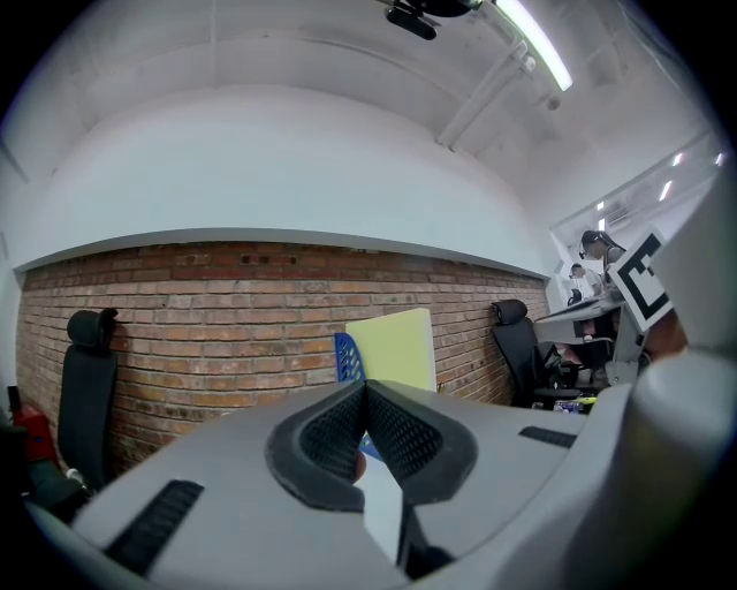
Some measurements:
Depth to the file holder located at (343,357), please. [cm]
That's 43 cm.
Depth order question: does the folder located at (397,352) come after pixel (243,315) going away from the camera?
no
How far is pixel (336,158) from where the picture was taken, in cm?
74 cm from the camera.
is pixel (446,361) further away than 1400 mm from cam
no
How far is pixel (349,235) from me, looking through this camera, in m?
Its depth is about 0.65 m.
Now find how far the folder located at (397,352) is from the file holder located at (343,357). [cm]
I'd say 17 cm.
